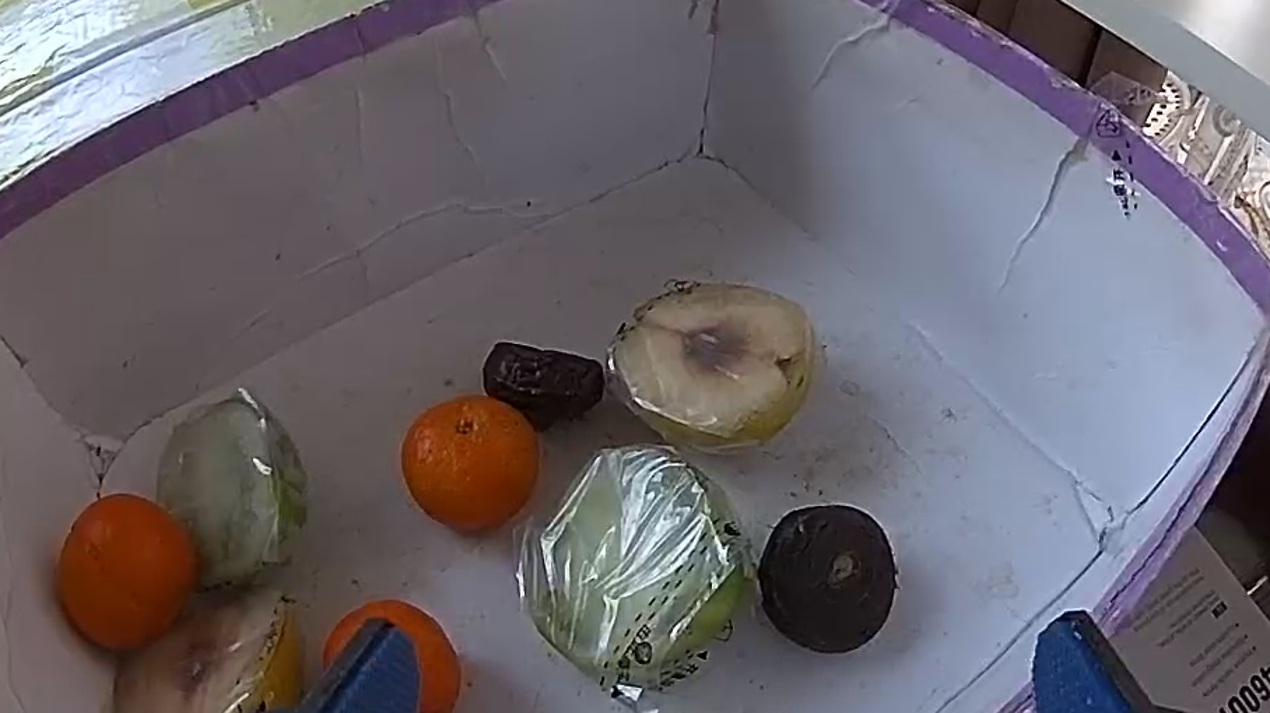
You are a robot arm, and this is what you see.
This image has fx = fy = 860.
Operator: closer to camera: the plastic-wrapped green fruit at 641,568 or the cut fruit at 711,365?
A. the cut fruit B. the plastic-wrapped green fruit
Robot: B.
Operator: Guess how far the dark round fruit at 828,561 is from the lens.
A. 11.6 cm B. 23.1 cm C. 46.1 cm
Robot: B.
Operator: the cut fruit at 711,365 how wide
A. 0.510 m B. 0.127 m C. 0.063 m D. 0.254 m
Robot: C.
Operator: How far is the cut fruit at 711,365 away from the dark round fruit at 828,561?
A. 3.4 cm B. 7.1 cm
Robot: B.
